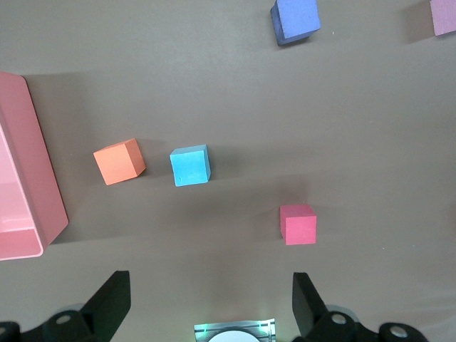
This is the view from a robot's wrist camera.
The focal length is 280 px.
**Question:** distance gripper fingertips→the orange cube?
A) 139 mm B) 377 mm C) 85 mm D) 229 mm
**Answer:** B

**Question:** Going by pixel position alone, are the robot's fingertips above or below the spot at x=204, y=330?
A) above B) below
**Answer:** A

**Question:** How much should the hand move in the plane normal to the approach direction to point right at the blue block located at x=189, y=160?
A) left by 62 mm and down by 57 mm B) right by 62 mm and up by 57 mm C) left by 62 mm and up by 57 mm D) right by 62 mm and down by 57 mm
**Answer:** C

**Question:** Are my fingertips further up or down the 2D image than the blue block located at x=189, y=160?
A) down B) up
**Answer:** A

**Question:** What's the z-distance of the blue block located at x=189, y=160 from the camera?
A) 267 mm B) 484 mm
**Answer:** B

